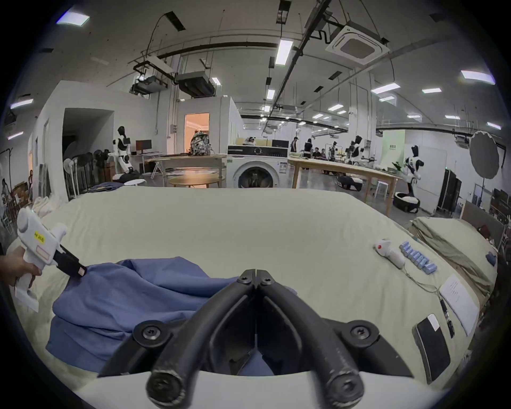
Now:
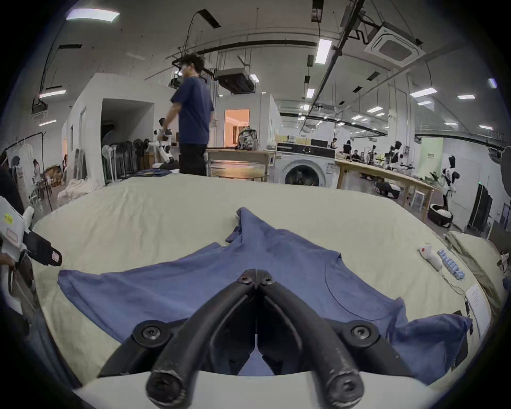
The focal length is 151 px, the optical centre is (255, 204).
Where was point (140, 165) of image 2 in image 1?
[101, 177]
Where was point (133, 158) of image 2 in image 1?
[94, 170]
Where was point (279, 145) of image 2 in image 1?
[229, 148]
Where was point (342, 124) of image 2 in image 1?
[304, 123]
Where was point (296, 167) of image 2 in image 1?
[249, 169]
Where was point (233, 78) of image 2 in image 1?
[193, 81]
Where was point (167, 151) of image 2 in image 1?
[126, 161]
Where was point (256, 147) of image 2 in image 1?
[208, 152]
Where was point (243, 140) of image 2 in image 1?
[195, 146]
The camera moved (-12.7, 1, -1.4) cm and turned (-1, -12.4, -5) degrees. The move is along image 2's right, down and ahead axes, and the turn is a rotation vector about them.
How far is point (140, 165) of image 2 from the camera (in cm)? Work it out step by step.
Same point in image 1: (101, 177)
Lens distortion: too large to triangulate
Estimated depth: about 372.1 cm
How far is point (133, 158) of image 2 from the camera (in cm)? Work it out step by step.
Same point in image 1: (94, 170)
Lens distortion: too large to triangulate
Estimated depth: about 361.5 cm
